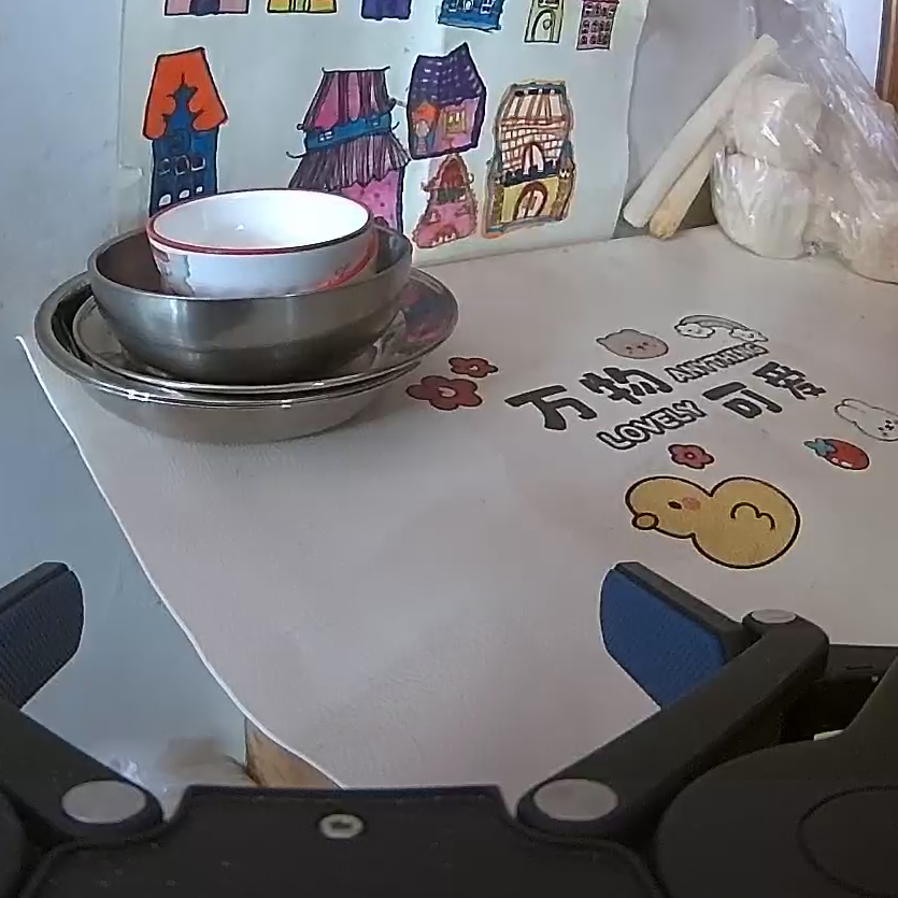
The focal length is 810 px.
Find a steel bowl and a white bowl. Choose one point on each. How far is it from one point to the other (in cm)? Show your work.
Steel bowl: pixel (191, 337), depth ≈ 27.1 cm
White bowl: pixel (227, 254), depth ≈ 27.7 cm
Difference across the image ≈ 3.1 cm
Depth difference = 27.7 − 27.1 = 0.6 cm
Distance = √(difference across the image² + depth difference²) = √(3.1² + 0.6²) = 3.2 cm
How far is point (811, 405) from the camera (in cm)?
34.9
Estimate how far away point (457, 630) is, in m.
0.213
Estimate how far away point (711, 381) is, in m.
0.369
